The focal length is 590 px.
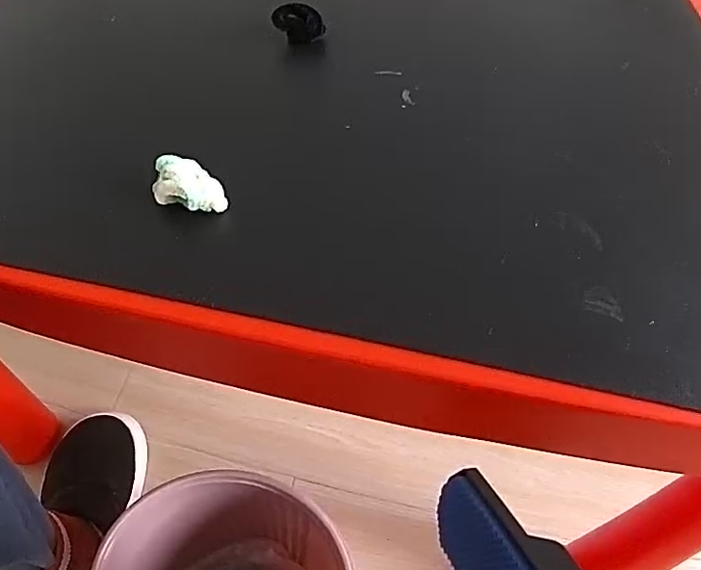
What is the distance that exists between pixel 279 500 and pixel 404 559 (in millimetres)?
229

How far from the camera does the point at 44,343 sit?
74.0 cm

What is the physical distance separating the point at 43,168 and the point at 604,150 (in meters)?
0.303

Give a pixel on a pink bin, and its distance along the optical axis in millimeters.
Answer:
[139,558], 455 millimeters

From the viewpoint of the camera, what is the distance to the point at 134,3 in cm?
39.5

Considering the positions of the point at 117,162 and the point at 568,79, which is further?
the point at 568,79

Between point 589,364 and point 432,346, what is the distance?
66 millimetres

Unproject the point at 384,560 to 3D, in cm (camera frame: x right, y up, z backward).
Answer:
(5.1, -29.8, -60.5)

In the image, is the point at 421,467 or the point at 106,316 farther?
the point at 421,467

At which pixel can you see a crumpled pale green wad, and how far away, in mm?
[189, 185], 252 mm

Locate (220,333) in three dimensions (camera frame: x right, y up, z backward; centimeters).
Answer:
(-5.1, -1.9, -22.9)

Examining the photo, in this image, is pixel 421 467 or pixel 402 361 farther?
pixel 421 467

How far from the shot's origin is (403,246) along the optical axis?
25.4 cm

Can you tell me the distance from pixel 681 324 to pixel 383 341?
0.450ft

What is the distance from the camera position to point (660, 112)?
325 millimetres

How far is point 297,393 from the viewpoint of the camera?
24.8 centimetres

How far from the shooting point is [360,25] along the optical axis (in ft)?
1.198

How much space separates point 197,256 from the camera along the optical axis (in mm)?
249

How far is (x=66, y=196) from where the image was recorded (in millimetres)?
271
